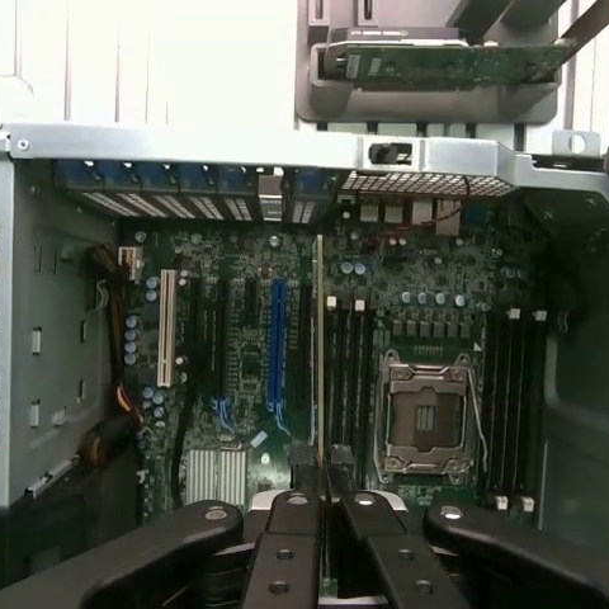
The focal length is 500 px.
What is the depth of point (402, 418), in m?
0.382
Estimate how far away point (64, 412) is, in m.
0.294
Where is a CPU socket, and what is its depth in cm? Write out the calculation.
Location: (428, 400)
Edge pixels: (424, 472), (430, 365)
Apparent span = sqrt((430 - 424)^2 + (472 - 365)^2) = 107 px
Actual span: about 8.2 cm
Distance = focal length * actual span / apparent span = 500 * 8.2 / 107 = 38.3 cm
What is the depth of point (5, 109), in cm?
38.3
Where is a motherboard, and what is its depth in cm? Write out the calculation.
Location: (414, 374)
Edge pixels: (125, 360), (536, 353)
Apparent span = sqrt((536 - 125)^2 + (360 - 353)^2) = 411 px
Actual span: about 31.2 cm
Distance = focal length * actual span / apparent span = 500 * 31.2 / 411 = 38.0 cm
